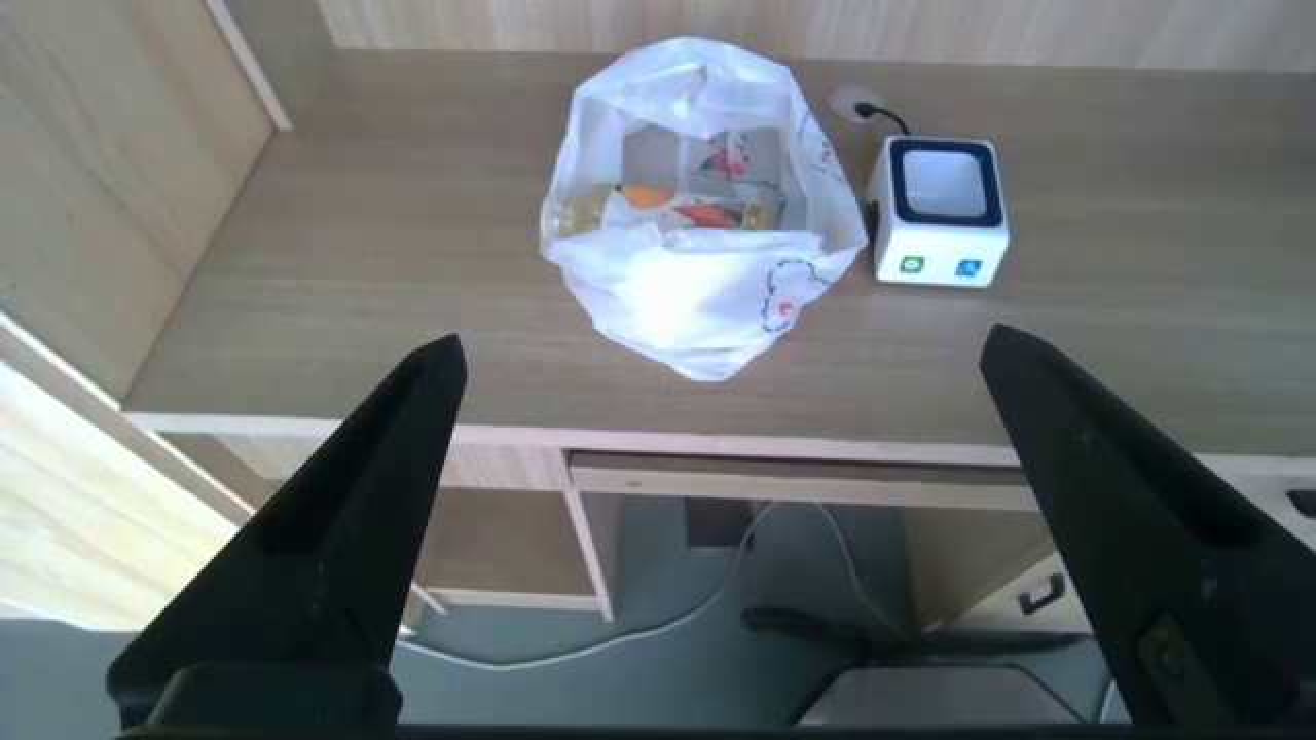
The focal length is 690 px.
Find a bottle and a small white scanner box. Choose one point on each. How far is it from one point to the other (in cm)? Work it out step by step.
Bottle: at (613, 204), depth ≈ 53.2 cm
Small white scanner box: at (934, 196), depth ≈ 54.3 cm
Difference across the image ≈ 25.5 cm
Depth difference = 54.3 - 53.2 = 1.1 cm
Total distance = √(difference across the image² + depth difference²) = √(25.5² + 1.1²) = 25.5 cm
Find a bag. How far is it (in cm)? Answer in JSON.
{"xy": [691, 290], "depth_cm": 45.1}
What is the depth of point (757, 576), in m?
1.135
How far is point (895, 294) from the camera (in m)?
0.563
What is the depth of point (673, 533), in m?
1.180
